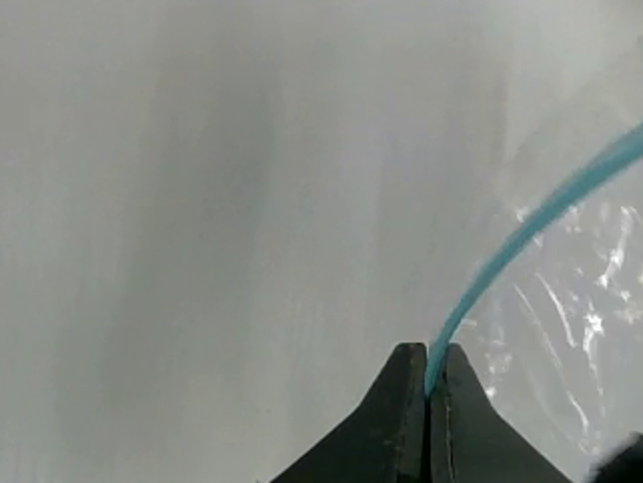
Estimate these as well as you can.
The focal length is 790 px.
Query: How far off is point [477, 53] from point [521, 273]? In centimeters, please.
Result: 8.8 centimeters
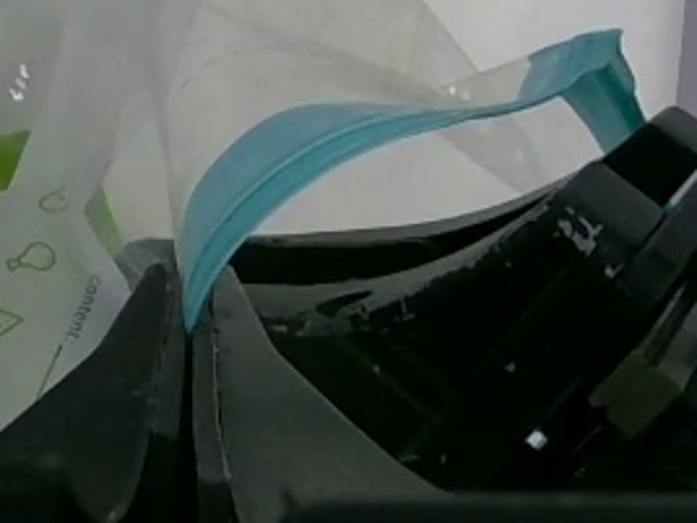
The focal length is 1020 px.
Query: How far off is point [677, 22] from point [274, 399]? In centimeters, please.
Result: 66.2 centimeters
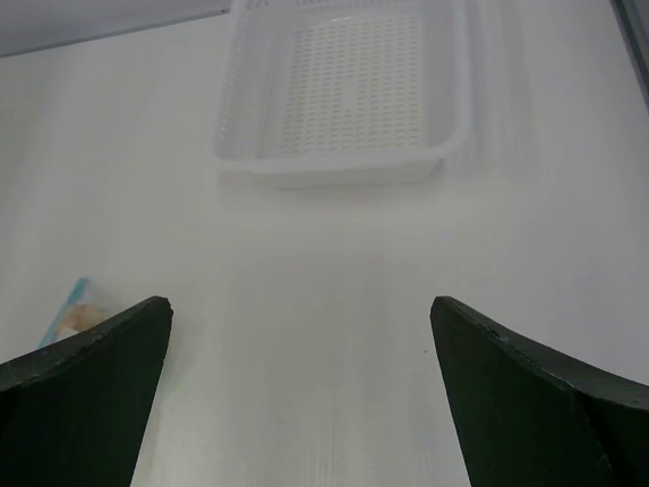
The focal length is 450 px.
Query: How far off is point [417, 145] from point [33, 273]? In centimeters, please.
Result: 51.3 centimeters
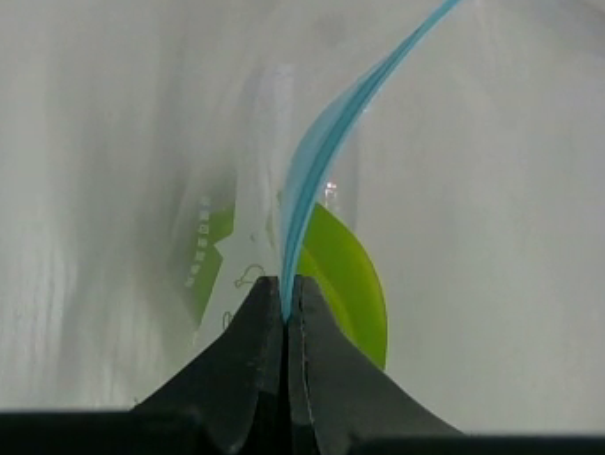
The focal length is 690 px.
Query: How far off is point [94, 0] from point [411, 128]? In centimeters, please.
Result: 15.3 centimeters
